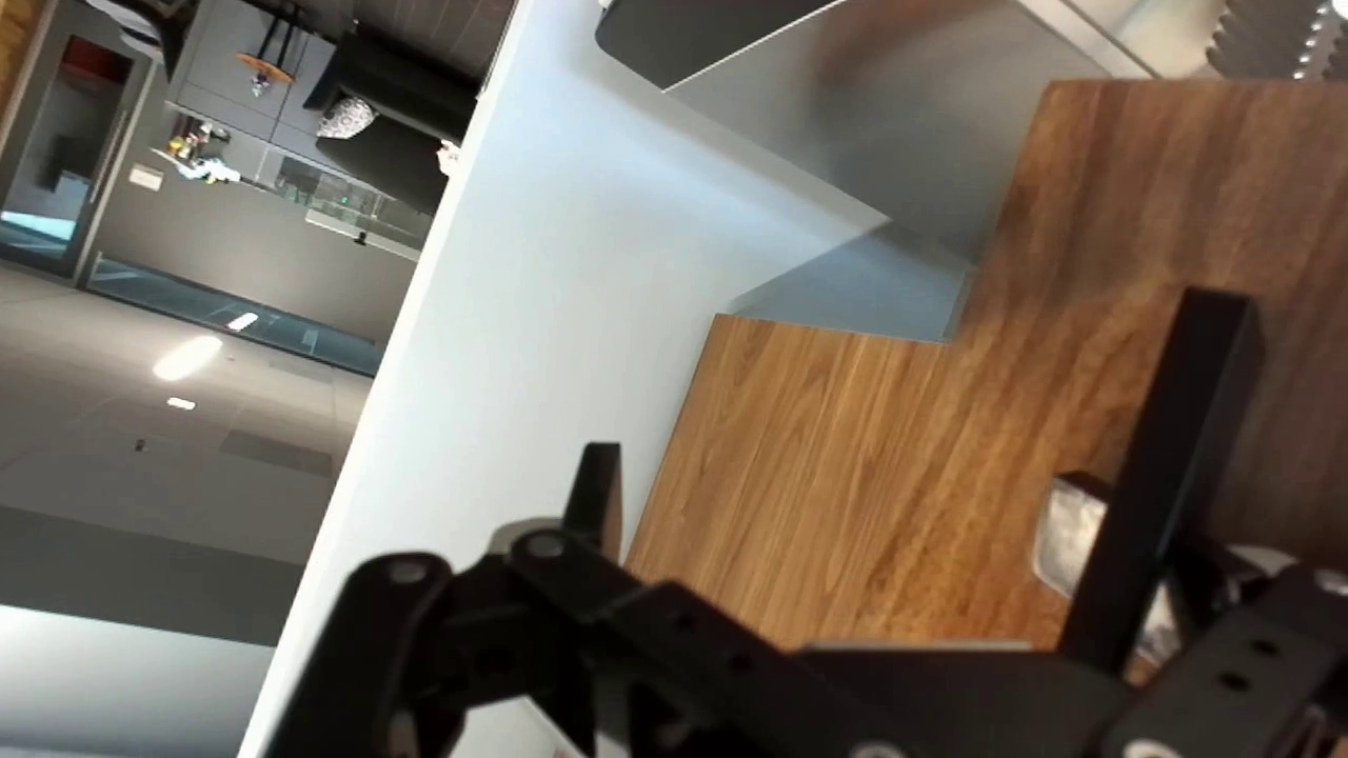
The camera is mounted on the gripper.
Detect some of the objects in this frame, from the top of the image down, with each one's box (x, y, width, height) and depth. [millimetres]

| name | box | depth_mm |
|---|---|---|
| glass door | [0, 0, 152, 277] | 6124 |
| black sofa | [304, 28, 173, 187] | 5208 |
| patterned cushion | [317, 97, 60, 42] | 5338 |
| ceiling light | [153, 336, 69, 45] | 5583 |

